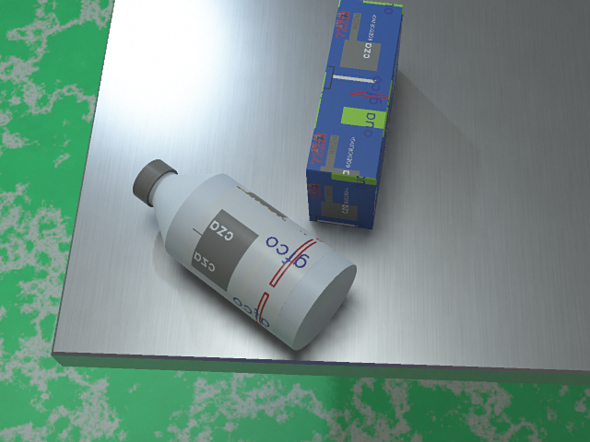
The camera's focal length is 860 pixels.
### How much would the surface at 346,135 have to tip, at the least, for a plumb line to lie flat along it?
90°

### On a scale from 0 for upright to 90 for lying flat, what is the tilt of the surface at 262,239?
86°

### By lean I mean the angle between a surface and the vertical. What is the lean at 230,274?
41°

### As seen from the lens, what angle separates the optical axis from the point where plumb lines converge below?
26°

